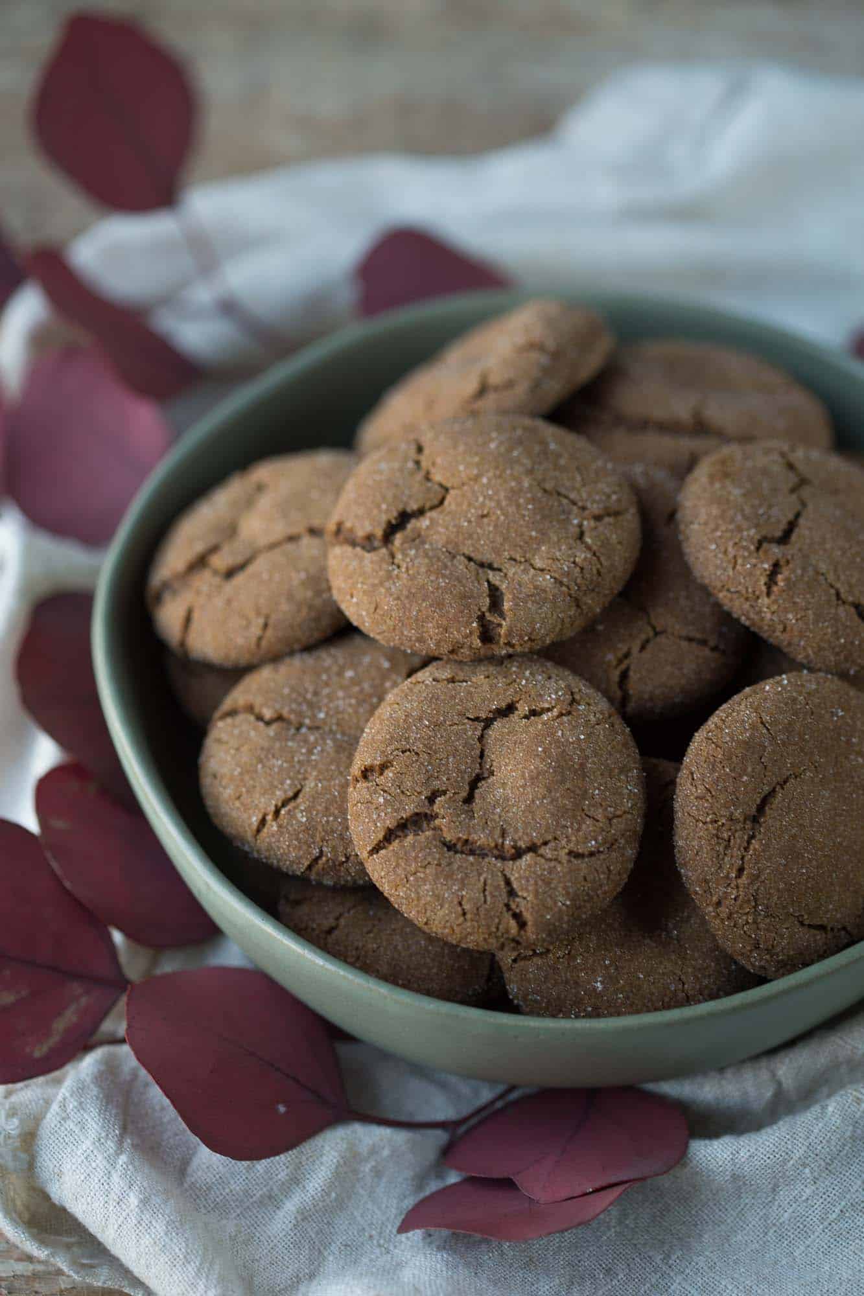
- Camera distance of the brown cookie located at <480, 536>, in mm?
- That's 405 millimeters.
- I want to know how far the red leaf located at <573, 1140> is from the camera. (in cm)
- Maybe 40 centimeters.
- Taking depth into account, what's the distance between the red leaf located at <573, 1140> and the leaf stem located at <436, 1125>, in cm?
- It's about 4 centimeters.
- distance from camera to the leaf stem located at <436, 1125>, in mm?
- Its depth is about 425 millimeters.
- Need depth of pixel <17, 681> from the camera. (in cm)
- Somewhere near 48 centimeters.
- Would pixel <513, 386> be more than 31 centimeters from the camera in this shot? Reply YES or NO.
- YES
